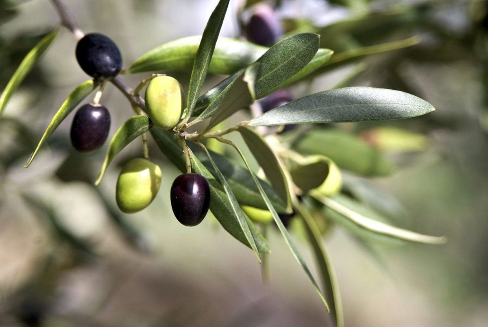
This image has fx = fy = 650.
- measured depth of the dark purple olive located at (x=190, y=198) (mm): 216
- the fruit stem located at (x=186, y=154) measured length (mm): 13
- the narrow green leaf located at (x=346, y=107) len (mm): 62
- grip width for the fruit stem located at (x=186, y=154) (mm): 2
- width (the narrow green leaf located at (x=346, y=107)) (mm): 11
